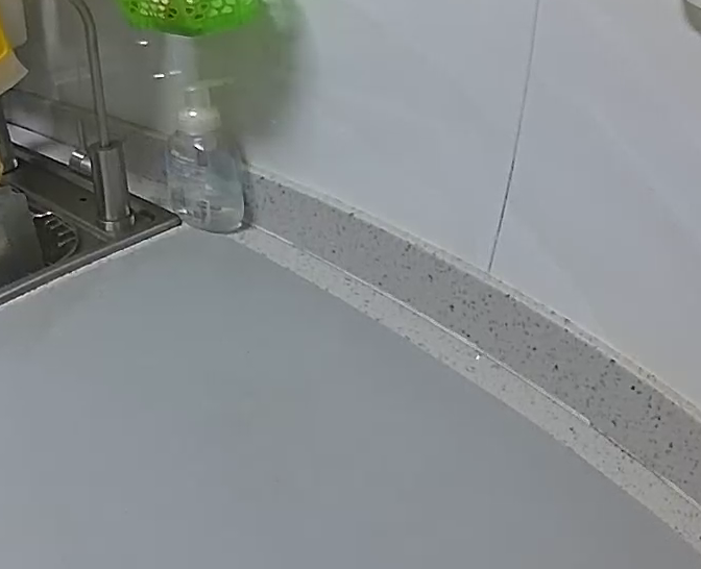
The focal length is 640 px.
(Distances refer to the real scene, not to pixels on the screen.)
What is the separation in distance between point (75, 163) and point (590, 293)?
1.668 feet

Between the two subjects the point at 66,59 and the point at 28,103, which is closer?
the point at 66,59

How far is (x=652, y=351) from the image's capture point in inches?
16.77

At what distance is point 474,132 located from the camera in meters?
0.47

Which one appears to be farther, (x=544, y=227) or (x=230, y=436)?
(x=544, y=227)

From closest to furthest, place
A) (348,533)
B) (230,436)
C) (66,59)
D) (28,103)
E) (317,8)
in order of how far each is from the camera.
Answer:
(348,533) → (230,436) → (317,8) → (66,59) → (28,103)

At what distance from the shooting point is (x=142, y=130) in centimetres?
72.9

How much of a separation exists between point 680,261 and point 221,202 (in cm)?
42.3

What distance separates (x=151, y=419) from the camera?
16.12 inches

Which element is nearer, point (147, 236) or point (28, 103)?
point (147, 236)

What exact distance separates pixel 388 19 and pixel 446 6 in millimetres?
54

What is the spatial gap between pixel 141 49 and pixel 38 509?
0.54 meters

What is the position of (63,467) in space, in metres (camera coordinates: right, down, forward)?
(-0.181, 0.113, 0.364)

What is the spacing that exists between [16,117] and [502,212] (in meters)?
0.81

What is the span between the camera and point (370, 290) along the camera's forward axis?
57.6 cm

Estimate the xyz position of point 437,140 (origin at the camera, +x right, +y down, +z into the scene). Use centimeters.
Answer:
(7.1, -11.4, 49.3)

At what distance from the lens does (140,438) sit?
15.49 inches

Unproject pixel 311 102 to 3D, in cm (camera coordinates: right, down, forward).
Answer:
(-2.7, -16.3, 55.8)

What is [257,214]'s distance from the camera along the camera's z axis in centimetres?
64.9

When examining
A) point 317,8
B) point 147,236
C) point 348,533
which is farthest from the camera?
point 147,236

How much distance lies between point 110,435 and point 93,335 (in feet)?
0.38

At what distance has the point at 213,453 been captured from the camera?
1.286 feet

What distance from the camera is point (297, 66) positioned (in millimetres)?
553
